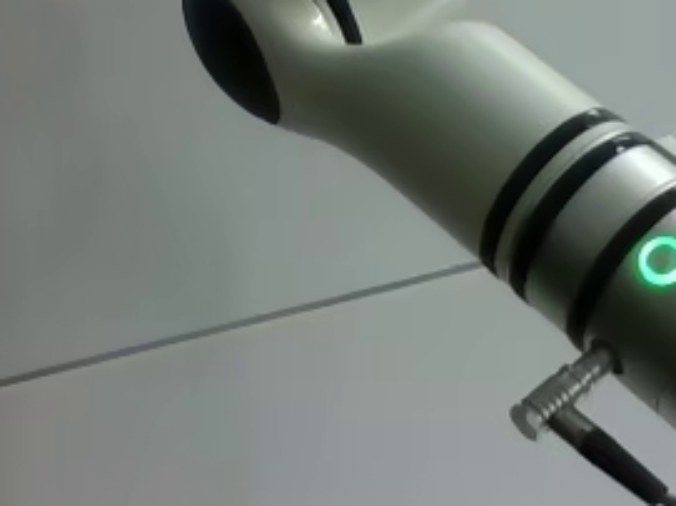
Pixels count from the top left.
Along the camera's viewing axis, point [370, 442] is 0.712 m out.
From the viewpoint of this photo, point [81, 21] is 0.605 m away.
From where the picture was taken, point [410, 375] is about 0.708 m away.
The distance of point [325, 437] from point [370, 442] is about 0.023 m.
